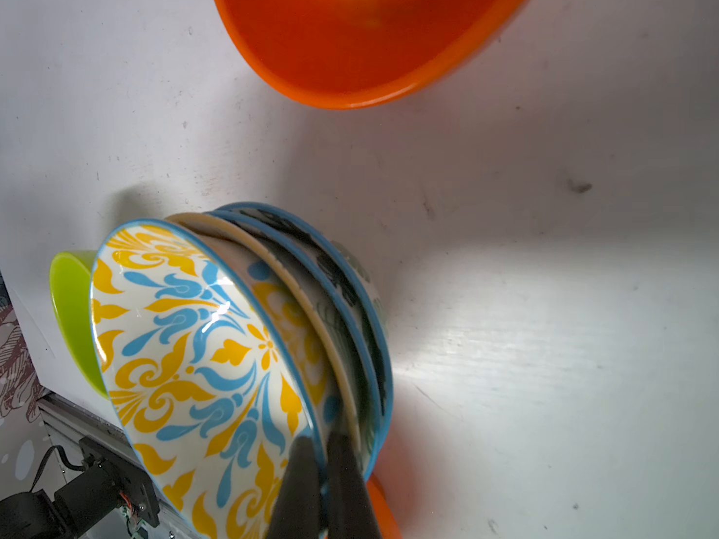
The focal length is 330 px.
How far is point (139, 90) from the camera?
21.3cm

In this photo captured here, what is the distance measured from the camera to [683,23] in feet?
0.347

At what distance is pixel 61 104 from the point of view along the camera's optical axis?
264mm

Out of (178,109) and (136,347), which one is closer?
(136,347)

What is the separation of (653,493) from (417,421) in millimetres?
91

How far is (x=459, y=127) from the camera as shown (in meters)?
0.136

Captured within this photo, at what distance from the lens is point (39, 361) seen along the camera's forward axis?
0.492 m

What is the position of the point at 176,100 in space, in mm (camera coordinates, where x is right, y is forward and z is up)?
(-120, 200, 103)

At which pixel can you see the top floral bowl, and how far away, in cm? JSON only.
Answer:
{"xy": [196, 353], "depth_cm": 15.5}

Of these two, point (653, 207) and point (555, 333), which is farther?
point (555, 333)

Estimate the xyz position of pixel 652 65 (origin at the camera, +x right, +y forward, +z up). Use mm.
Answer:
(87, 110, 57)

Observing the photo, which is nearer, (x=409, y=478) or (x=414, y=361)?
(x=414, y=361)

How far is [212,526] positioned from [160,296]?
0.095 meters

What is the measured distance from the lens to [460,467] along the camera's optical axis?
17.8 cm

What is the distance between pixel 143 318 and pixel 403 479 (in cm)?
16.5

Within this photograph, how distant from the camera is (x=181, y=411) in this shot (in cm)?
15.0

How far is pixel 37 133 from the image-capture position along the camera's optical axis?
299mm

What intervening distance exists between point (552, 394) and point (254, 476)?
0.435 ft
